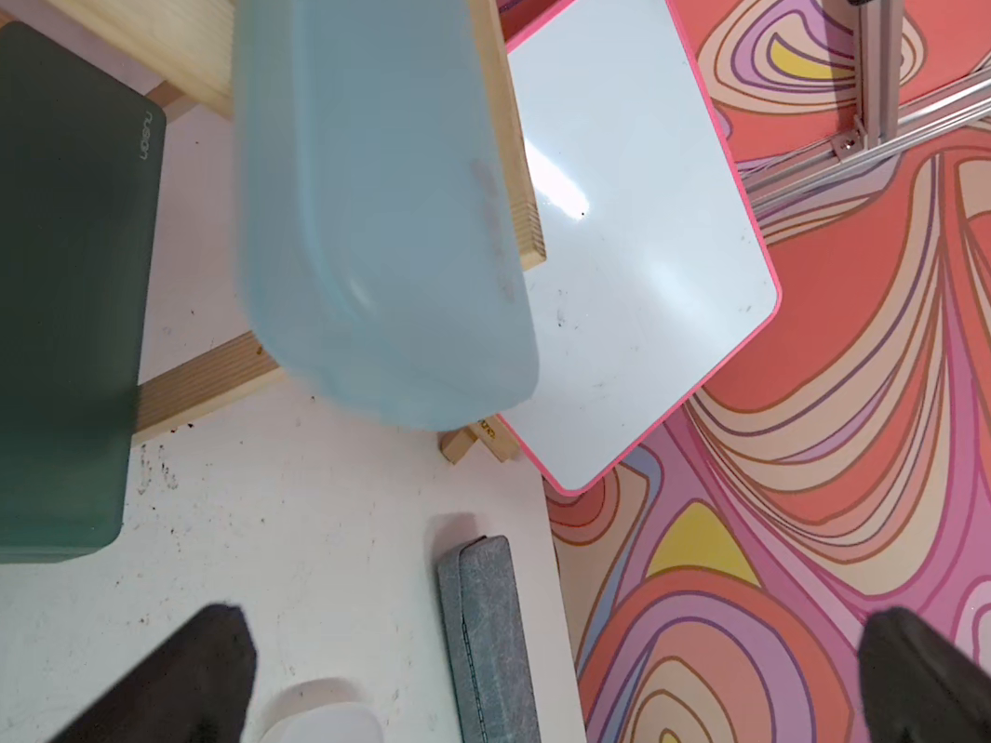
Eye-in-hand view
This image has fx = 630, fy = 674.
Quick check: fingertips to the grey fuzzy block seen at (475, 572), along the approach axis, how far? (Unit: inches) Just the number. 9.8
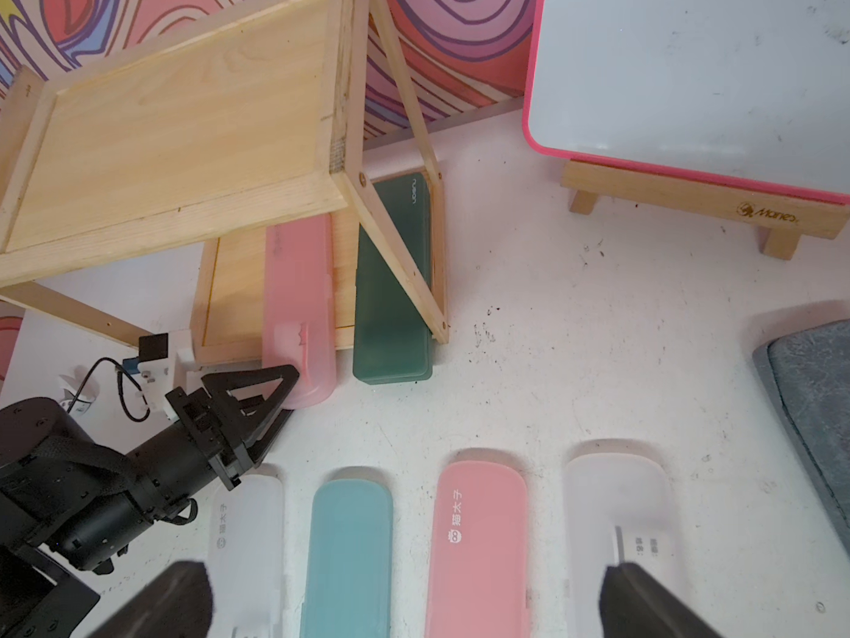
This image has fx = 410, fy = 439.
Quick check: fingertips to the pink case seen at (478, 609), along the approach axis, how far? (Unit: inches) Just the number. 5.4
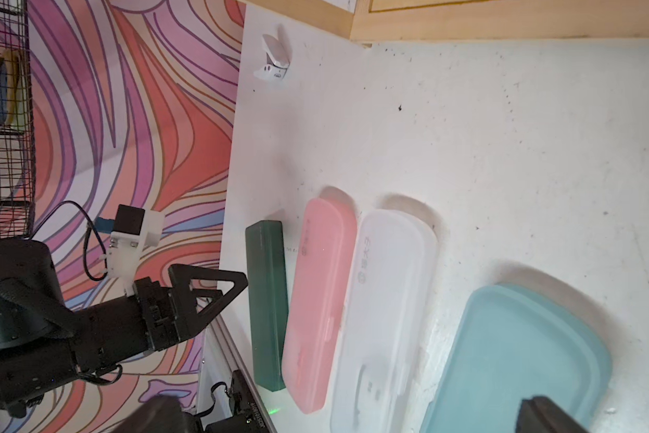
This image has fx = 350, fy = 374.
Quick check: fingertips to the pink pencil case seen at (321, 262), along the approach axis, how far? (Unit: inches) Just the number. 9.3
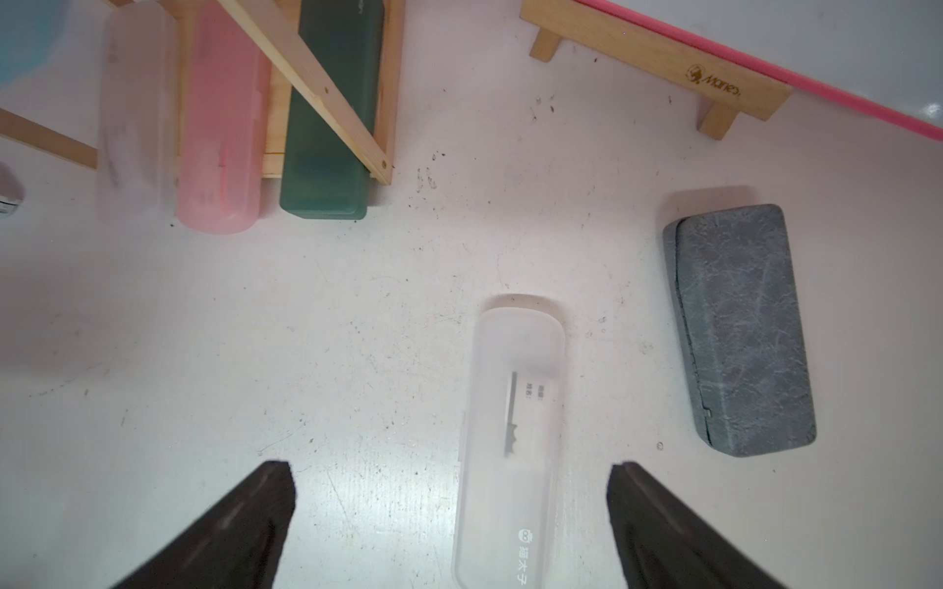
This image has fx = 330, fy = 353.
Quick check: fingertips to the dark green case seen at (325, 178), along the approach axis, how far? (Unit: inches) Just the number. 8.8
